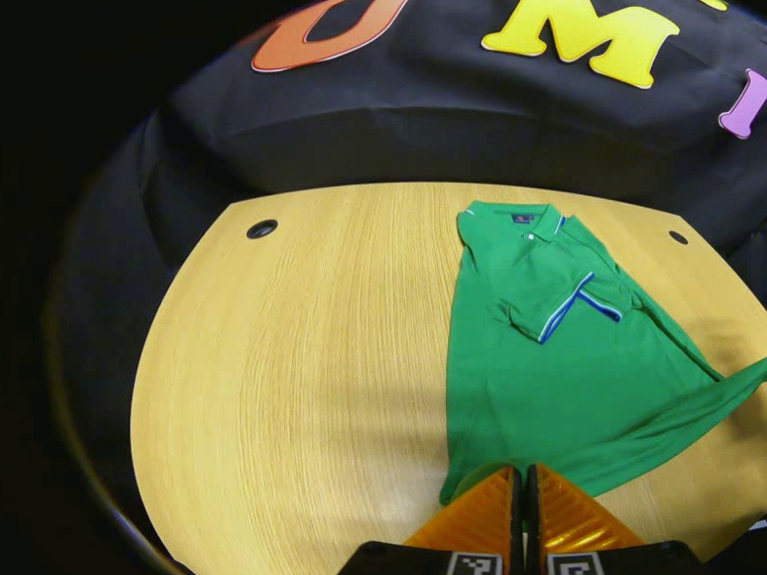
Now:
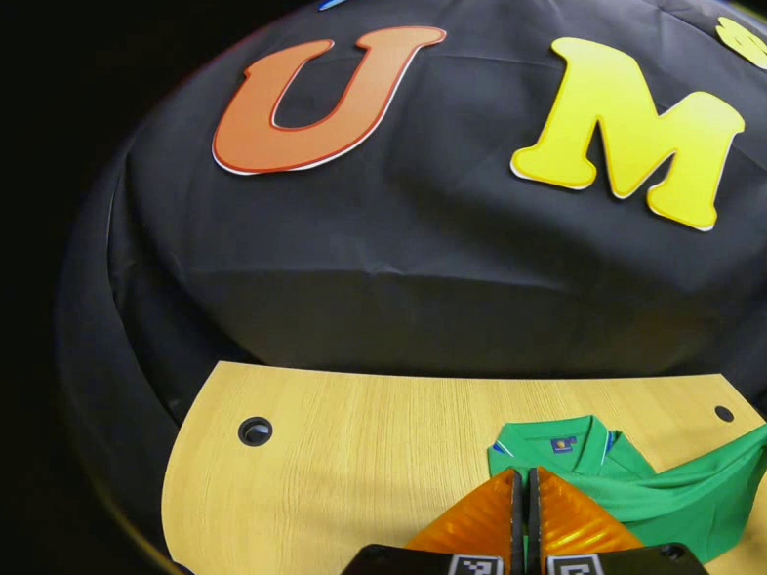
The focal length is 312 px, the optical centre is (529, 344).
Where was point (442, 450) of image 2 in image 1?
[421, 224]
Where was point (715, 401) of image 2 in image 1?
[670, 228]
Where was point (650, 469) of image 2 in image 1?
[607, 252]
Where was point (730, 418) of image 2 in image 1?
[684, 242]
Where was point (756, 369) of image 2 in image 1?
[718, 223]
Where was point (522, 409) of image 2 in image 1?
[489, 197]
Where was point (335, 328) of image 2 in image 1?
[340, 156]
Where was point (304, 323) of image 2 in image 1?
[316, 156]
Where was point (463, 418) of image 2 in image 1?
[440, 208]
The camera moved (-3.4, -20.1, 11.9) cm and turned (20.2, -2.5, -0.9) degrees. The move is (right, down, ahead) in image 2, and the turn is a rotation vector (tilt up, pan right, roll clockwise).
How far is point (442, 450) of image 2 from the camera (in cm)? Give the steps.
Same point in image 1: (421, 224)
Lens distortion: too large to triangulate
Depth by eye ≈ 36.2 cm
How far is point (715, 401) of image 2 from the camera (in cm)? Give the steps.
Same point in image 1: (670, 228)
Lens distortion: too large to triangulate
Depth by eye ≈ 58.9 cm
